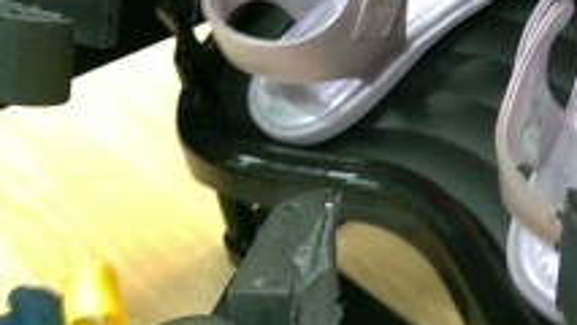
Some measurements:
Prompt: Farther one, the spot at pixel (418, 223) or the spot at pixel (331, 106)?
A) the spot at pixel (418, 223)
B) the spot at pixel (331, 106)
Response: B

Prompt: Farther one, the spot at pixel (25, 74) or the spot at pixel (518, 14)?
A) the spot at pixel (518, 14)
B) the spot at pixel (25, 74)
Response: A

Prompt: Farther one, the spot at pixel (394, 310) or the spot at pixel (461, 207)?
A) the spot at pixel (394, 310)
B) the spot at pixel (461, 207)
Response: A

